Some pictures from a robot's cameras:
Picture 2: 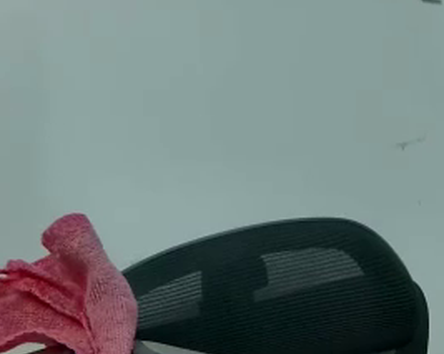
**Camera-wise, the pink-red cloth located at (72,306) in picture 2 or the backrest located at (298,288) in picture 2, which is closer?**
pink-red cloth

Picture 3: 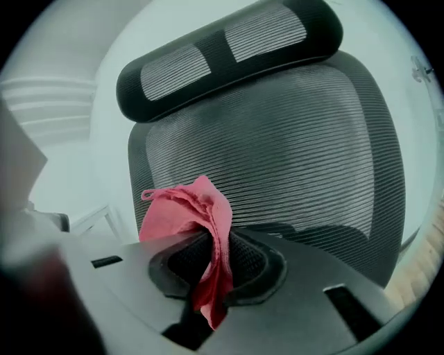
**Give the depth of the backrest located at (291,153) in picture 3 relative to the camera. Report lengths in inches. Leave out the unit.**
4.2

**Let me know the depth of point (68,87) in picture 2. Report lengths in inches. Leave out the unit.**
13.9

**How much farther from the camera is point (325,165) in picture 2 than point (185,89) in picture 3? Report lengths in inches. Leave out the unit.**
11.1

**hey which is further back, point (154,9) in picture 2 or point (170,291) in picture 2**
point (154,9) in picture 2

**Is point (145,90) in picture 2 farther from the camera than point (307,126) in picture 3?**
Yes

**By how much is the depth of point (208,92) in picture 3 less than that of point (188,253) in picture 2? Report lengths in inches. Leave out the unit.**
4.7

